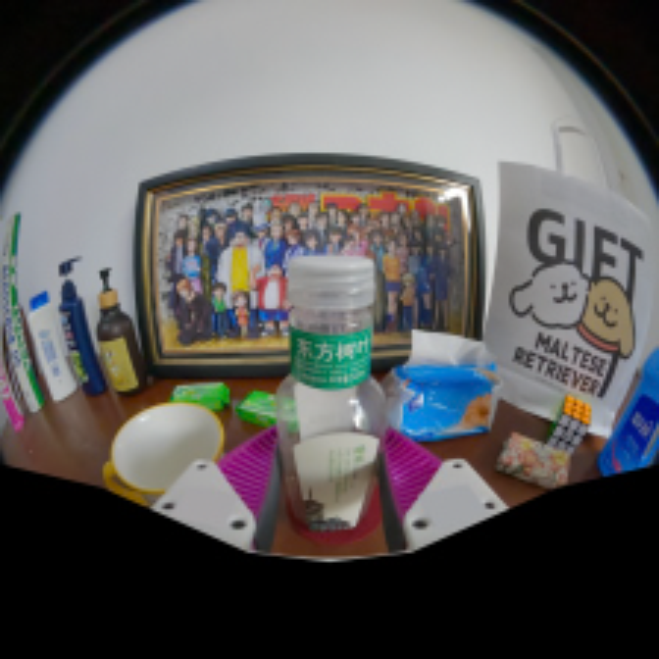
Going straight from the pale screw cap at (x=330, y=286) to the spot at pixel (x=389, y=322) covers thirty-three centimetres.
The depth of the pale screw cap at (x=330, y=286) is nine centimetres.
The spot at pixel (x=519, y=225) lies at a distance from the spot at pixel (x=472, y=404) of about twenty-four centimetres.
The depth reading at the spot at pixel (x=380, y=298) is thirty-nine centimetres.
